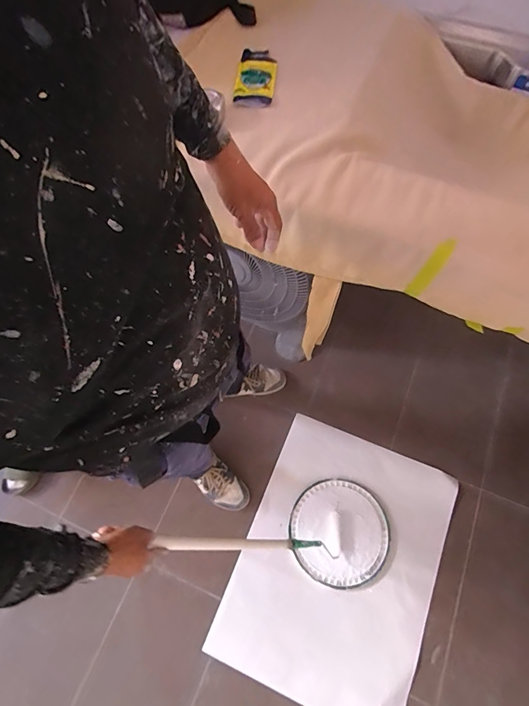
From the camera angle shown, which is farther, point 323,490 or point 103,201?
point 323,490

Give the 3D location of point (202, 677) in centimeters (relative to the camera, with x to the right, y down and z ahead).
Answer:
(-17.9, 93.1, 112.4)

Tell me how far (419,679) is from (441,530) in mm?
412

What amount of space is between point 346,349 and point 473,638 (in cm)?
96.7

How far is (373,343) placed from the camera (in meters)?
1.43

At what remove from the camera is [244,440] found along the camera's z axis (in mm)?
1416

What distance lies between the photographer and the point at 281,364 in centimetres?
146.6

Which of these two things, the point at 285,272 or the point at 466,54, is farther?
the point at 285,272

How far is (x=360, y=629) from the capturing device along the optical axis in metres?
1.14

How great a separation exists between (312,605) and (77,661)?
88.1 centimetres

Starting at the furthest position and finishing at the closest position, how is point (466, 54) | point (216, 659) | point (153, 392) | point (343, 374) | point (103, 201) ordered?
point (343, 374) > point (216, 659) > point (466, 54) > point (153, 392) > point (103, 201)

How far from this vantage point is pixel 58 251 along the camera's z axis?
18.6cm

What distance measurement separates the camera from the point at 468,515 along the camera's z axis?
128.5 cm

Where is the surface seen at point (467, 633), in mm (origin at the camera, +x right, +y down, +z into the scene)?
(609, 841, 1174)

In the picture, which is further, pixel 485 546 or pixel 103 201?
pixel 485 546

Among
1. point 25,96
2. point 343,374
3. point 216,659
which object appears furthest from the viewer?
point 343,374

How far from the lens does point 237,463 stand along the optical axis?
139.4 centimetres

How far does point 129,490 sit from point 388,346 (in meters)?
1.05

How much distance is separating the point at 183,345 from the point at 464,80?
2.815ft

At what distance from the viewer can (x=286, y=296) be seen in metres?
1.23

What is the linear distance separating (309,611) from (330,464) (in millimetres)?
429

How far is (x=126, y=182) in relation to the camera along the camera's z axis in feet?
0.67

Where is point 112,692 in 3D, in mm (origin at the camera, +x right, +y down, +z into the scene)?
(-471, 1054, 1215)
